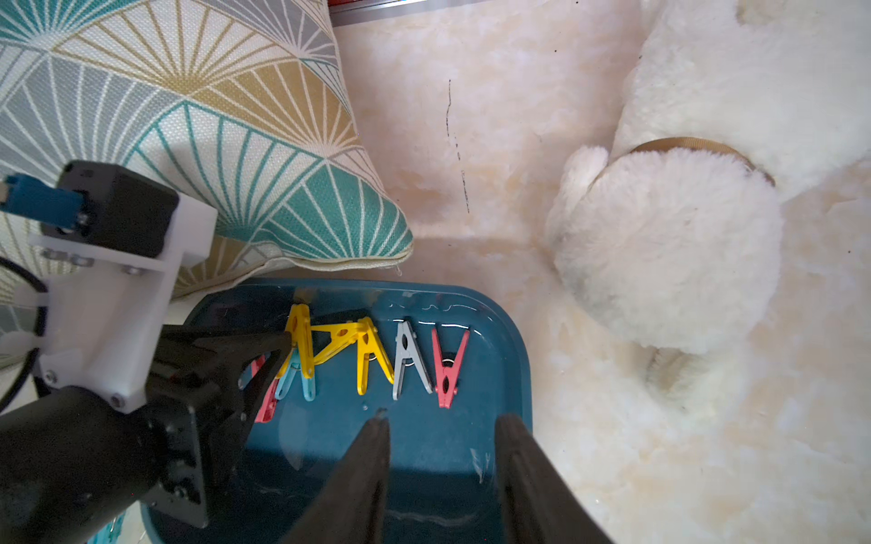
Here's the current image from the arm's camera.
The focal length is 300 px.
Query: In 3D, how far are the fingertips from the storage box @ <325, 438>, in cm? Tell me briefly.
Result: 19.2 centimetres from the fingertips.
